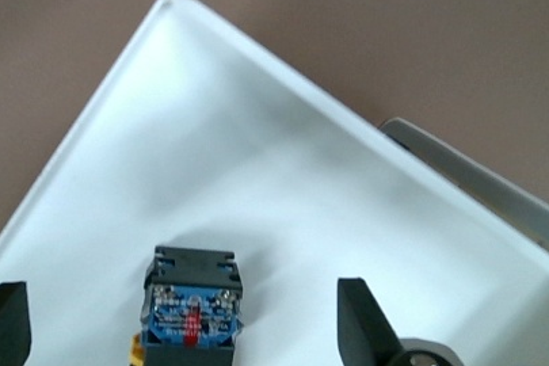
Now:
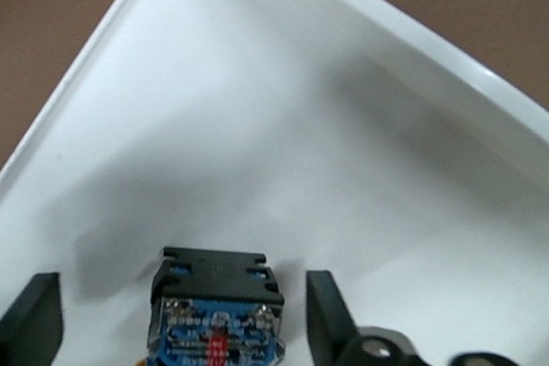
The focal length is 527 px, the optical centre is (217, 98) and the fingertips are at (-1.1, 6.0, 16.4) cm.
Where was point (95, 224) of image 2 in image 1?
[104, 228]
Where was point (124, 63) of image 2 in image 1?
[123, 109]
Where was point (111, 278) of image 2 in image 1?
[117, 269]
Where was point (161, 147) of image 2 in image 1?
[153, 172]
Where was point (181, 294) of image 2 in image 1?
[165, 282]
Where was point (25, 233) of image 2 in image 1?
[52, 234]
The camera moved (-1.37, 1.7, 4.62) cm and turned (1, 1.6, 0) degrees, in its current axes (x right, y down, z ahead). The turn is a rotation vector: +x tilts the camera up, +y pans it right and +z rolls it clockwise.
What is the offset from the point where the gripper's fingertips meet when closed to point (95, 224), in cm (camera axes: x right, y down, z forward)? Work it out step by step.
Same point in image 1: (104, 228)
Lens distortion: small
Corrected for the turn = (104, 228) rotated by (-1, -1.6, 0) degrees = (88, 239)
Shift in y = 239 - 224 = 15 px
Pixels from centre = 239 - 98 = 141 px
Depth = (focal length * move down - pixels from centre * move ahead) / shift = (527 * 1.7 - 141 * 4.62) / 15 = (895.9 - 651.42) / 15 = 244.48 / 15 = 16.3 cm
Right of the camera = (x - centre x) * depth / focal length = (95 - 217) * 16.3 / 527 = -3.8 cm
Down from the camera = (y - centre y) * depth / focal length = (224 - 98) * 16.3 / 527 = 3.9 cm
From the fingertips = (right, down, depth) - fingertips = (-3.8, 3.9, 16.3) - (-1.1, 6.0, 16.4) = (-2.7, -2.1, -0.1) cm
If I closed now, would that point be between the fingertips? no
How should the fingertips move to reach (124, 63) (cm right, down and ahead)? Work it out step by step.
Same point in image 1: (123, 109)
Lens distortion: small
Corrected for the turn = (123, 109) rotated by (-1, -1.6, 0) degrees = (108, 118)
Shift in y = 118 - 63 = 55 px
Pixels from centre = 118 - 98 = 20 px
Depth = (focal length * move down - pixels from centre * move ahead) / shift = (527 * 1.7 - 20 * 4.62) / 55 = (895.9 - 92.4) / 55 = 803.5 / 55 = 14.6 cm
Right of the camera = (x - centre x) * depth / focal length = (124 - 217) * 14.6 / 527 = -2.6 cm
Down from the camera = (y - centre y) * depth / focal length = (63 - 98) * 14.6 / 527 = -1.0 cm
From the fingertips = (right, down, depth) - fingertips = (-2.6, -1.0, 14.6) - (-1.1, 6.0, 16.4) = (-1.5, -7.0, -1.8) cm
If I closed now, would that point be between the fingertips? no
